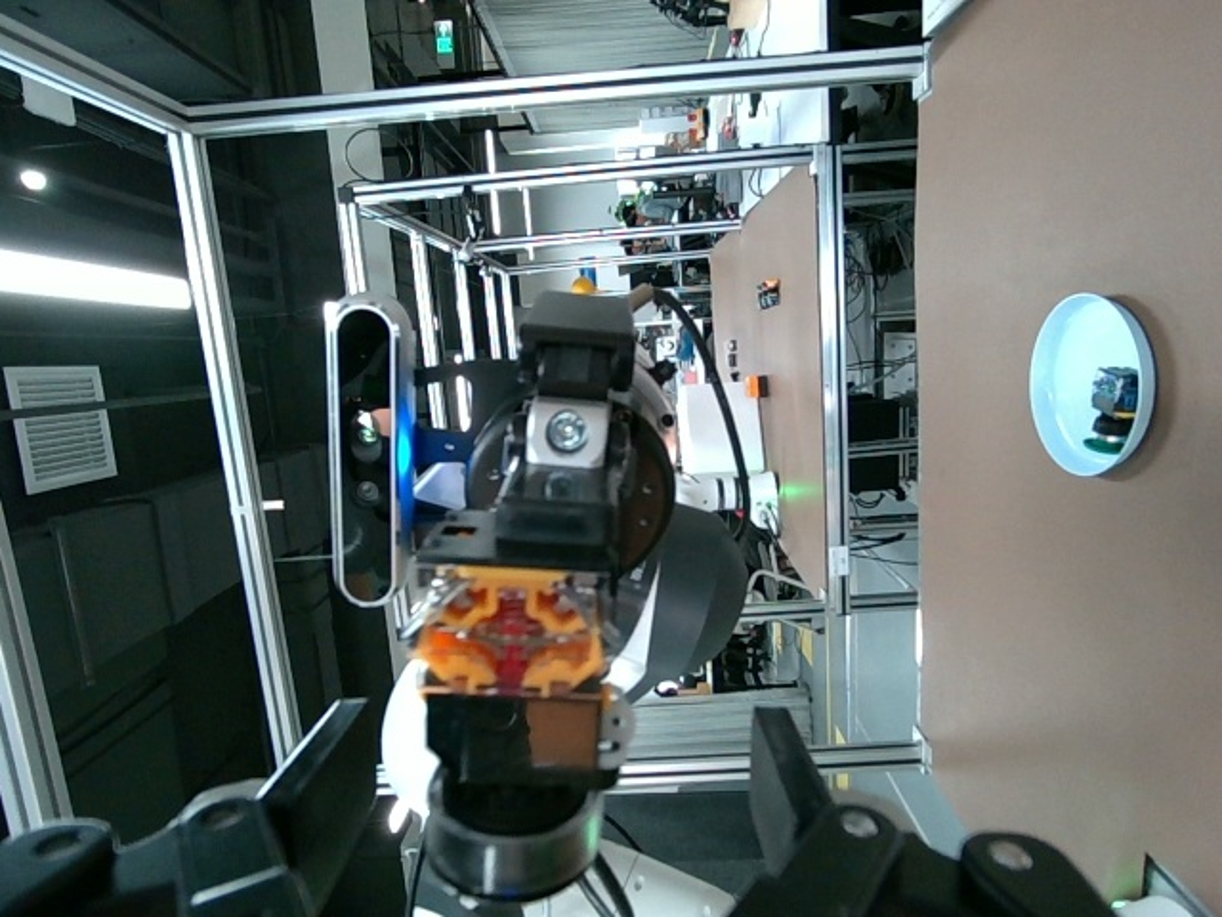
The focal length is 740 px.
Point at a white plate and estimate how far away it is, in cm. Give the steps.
Pixel: (1089, 333)
Endpoints: (1093, 295), (1093, 474)
Span in the image = 474 - 295 = 179 px
Real span ≈ 17.9 cm
Depth = focal length * real span / span in the image = 740 * 17.9 / 179 = 74.0 cm
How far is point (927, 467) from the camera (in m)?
1.215
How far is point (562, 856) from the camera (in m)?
0.182
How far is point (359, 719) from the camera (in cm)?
14.5
